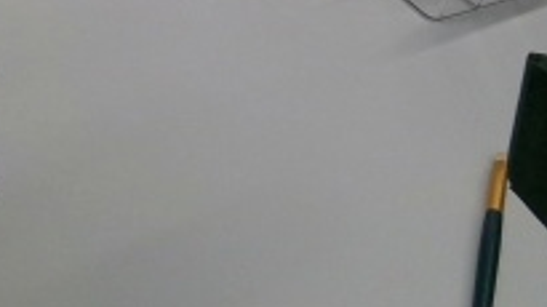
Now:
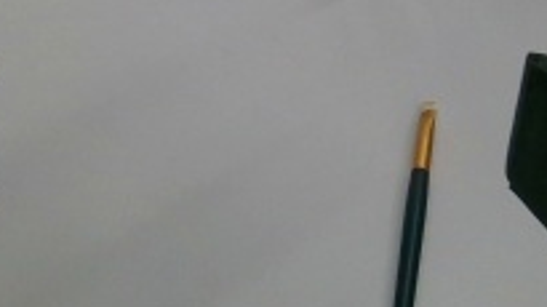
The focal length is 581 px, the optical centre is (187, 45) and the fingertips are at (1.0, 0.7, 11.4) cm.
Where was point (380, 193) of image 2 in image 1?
[454, 228]
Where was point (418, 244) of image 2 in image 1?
[493, 277]
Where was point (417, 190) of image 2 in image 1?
[491, 229]
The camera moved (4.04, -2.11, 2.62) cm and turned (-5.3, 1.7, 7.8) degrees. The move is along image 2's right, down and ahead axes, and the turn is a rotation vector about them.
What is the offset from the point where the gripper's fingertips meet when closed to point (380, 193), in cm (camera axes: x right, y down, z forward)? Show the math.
In image 1: (454, 228)
Lens distortion: small
With the camera's turn undone = (454, 228) rotated by (5.3, -1.7, -7.8) degrees = (446, 134)
Parallax in x = 446 - 380 = 66 px
Pixels from centre = 446 - 187 = 259 px
Depth = (focal length · move right - pixels from centre · move ahead) / parallax = (581 · 4.04 - 259 · 2.62) / 66 = (2347.24 - 678.58) / 66 = 1668.66 / 66 = 25.3 cm
Right of the camera = (x - centre x) · depth / focal length = (380 - 187) · 25.3 / 581 = 8.4 cm
Down from the camera = (y - centre y) · depth / focal length = (193 - 45) · 25.3 / 581 = 6.4 cm
From the fingertips = (right, down, depth) - fingertips = (8.4, 6.4, 25.3) - (1.0, 0.7, 11.4) = (7.4, 5.7, 13.9) cm
Between the fingers? no
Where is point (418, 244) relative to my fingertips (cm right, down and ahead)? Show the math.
In image 1: (493, 277)
Lens distortion: small
With the camera's turn undone = (493, 277) rotated by (5.3, -1.7, -7.8) degrees = (487, 174)
Parallax in y = 174 - 244 = -70 px
Pixels from centre = 174 - 45 = 129 px
Depth = (focal length · move down - pixels from centre · move ahead) / parallax = (581 · (-2.11) - 129 · 2.62) / (-70) = (-1225.91 - 337.98) / (-70) = -1563.89 / (-70) = 22.3 cm
Right of the camera = (x - centre x) · depth / focal length = (418 - 187) · 22.3 / 581 = 8.9 cm
Down from the camera = (y - centre y) · depth / focal length = (244 - 45) · 22.3 / 581 = 7.6 cm
From the fingertips = (right, down, depth) - fingertips = (8.9, 7.6, 22.3) - (1.0, 0.7, 11.4) = (7.9, 6.9, 10.9) cm
Between the fingers? no
